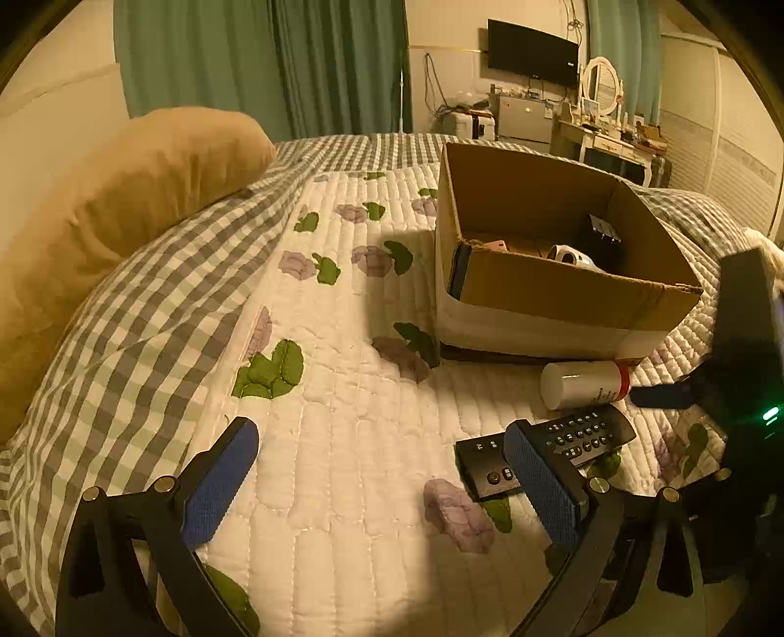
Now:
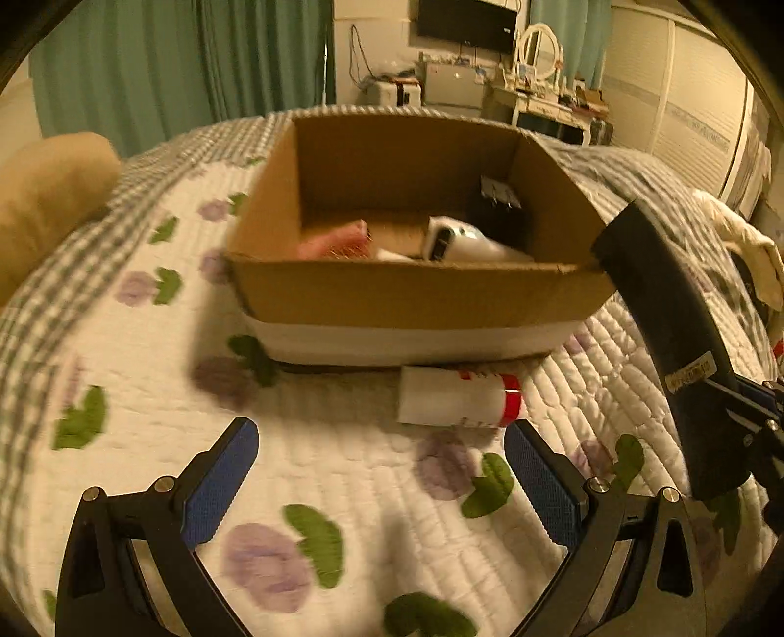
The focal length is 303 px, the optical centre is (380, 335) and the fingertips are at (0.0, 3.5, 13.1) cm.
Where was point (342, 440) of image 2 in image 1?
[500, 415]
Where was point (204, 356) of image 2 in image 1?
[375, 334]
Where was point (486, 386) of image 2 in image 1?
[611, 376]
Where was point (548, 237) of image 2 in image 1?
[636, 268]
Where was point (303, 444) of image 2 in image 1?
[472, 416]
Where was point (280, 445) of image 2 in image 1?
[453, 415]
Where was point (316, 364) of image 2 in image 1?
[478, 350]
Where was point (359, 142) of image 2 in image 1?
[497, 173]
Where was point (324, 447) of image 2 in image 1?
[488, 420]
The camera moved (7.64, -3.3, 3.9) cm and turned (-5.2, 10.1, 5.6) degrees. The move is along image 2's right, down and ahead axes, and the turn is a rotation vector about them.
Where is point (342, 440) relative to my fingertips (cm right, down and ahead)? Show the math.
In image 1: (500, 415)
Lens distortion: too large to triangulate
Estimated depth ≈ 17.4 cm
Right of the camera ≈ -2.3 cm
Down from the camera ≈ 6.3 cm
From the fingertips = (right, down, depth) - fingertips = (-2.3, 6.3, 17.4) - (0.0, 3.5, 13.1) = (-2.3, 2.8, 4.3) cm
Would closing now pinch that exact spot? no
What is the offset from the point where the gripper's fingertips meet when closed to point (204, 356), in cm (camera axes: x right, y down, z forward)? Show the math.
In image 1: (375, 334)
Lens distortion: too large to triangulate
Estimated depth ≈ 17.9 cm
Right of the camera ≈ -11.8 cm
Down from the camera ≈ 1.4 cm
From the fingertips = (right, down, depth) - fingertips = (-11.8, 1.4, 17.9) - (0.0, 3.5, 13.1) = (-11.8, -2.1, 4.8) cm
Would closing now pinch that exact spot? no
